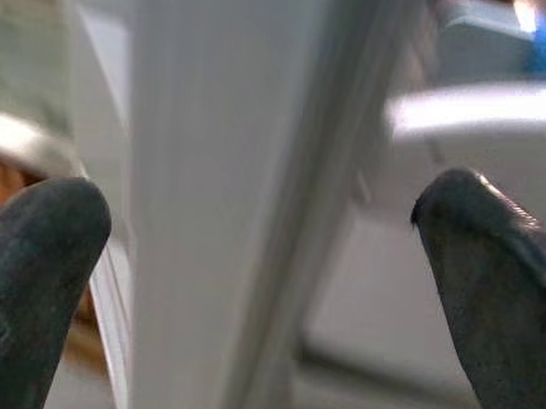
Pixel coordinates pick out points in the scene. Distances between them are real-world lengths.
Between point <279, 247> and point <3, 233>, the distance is 5.2 inches.
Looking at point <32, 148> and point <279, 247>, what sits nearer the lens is point <279, 247>.
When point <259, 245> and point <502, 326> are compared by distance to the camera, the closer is point <502, 326>.
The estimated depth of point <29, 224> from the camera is 2.9 inches.
